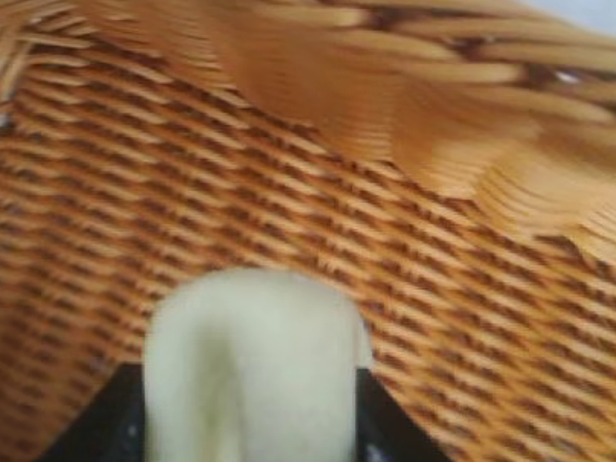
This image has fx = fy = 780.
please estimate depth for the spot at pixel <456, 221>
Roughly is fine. Its depth is about 19cm.
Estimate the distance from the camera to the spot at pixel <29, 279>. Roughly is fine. Close to 21cm.
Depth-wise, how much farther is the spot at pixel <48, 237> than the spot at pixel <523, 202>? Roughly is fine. Roughly 3cm farther from the camera.
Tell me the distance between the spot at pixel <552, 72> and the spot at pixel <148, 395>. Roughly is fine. Straight line: 8cm.
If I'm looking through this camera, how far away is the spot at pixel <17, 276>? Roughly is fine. Its depth is about 21cm.
